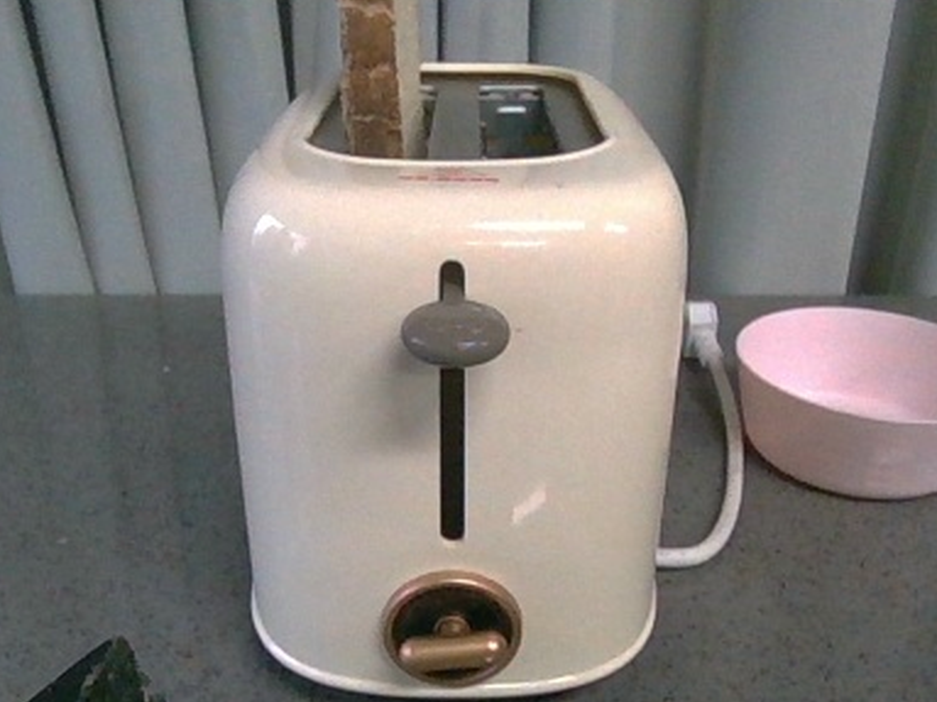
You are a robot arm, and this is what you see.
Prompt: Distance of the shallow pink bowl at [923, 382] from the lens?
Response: 46.2 centimetres or so.

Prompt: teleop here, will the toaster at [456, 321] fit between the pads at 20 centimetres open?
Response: yes

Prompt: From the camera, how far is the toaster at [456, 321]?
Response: It's about 21.5 centimetres away.

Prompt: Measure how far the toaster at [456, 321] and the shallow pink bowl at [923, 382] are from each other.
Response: Looks like 33.4 centimetres.

